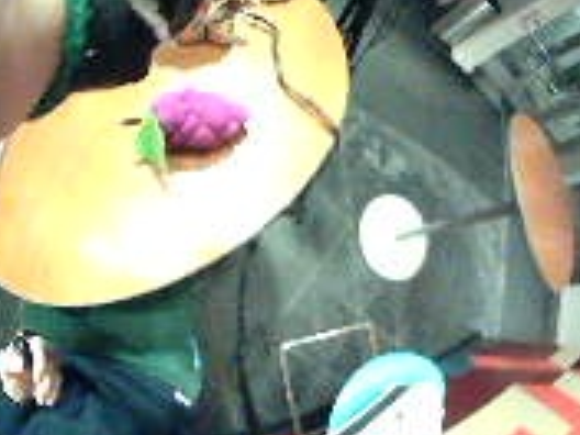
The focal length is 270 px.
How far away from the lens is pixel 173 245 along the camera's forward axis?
0.973 ft

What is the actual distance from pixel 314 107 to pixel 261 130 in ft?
0.285

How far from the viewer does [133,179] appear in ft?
0.977

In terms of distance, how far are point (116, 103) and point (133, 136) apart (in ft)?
0.208

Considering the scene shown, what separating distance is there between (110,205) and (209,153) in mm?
142

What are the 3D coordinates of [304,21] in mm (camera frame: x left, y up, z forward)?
(-15, 381, 435)

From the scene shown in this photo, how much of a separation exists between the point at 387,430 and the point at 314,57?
84.3cm

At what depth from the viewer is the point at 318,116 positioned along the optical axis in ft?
1.263

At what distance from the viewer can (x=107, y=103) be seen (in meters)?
0.301

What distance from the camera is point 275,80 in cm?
38.5

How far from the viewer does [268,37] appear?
15.85 inches

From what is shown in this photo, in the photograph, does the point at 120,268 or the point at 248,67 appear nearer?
the point at 120,268

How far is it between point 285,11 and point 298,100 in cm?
23.2

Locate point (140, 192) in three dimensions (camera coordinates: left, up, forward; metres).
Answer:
(0.183, 0.031, 0.298)

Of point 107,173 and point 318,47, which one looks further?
point 318,47

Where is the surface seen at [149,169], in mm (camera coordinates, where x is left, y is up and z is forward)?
(176, 60, 307)

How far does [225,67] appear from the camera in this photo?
365 mm

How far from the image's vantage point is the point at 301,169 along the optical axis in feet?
1.191

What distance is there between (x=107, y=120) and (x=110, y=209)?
0.125 meters

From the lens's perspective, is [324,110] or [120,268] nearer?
[120,268]

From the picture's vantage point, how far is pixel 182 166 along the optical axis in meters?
0.320
